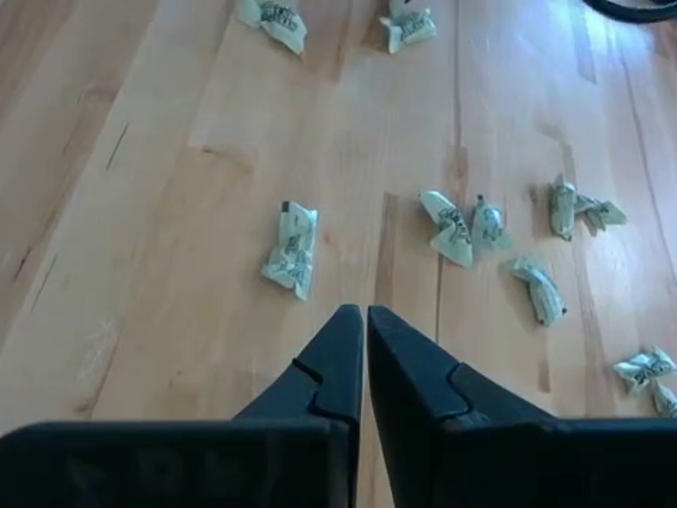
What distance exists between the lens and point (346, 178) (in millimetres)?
306

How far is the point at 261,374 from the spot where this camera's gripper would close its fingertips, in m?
0.14

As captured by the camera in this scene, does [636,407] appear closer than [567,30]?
Yes

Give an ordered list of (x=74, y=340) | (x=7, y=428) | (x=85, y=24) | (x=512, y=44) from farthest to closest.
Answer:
(x=512, y=44)
(x=85, y=24)
(x=74, y=340)
(x=7, y=428)

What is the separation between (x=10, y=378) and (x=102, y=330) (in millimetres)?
41

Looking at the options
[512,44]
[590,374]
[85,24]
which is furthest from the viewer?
[512,44]

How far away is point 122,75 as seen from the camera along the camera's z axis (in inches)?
10.77

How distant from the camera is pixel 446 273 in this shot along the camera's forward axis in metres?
0.31

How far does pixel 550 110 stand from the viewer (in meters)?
0.42

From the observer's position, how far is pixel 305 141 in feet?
1.00

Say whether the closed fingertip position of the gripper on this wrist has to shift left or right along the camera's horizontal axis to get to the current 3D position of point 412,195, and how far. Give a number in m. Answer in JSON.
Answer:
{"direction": "right", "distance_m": 0.043}

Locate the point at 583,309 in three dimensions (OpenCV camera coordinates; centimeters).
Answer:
(17.9, 4.1, 33.8)

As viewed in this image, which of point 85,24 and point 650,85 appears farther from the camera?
point 650,85

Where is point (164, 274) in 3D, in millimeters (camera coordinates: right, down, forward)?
(-92, 11, 240)

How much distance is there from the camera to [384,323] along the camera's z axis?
9.6 centimetres

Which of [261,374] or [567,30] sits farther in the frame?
[567,30]

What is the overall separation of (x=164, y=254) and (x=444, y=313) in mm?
173

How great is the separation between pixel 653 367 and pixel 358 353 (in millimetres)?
339

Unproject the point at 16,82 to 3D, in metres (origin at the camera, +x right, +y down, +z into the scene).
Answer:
(-0.178, -0.095, 0.248)

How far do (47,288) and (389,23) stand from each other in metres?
0.32

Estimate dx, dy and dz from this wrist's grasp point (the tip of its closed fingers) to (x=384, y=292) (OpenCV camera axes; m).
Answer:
(0.020, 0.006, 0.175)

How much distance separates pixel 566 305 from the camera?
33.5 centimetres

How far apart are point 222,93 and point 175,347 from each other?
6.50 inches

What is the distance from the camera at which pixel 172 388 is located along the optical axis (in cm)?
22.1

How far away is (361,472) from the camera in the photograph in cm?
23.9

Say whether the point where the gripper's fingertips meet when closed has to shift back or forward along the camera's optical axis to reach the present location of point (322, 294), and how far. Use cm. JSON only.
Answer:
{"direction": "forward", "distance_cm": 15.9}

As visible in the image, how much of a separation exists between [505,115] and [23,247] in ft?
1.18
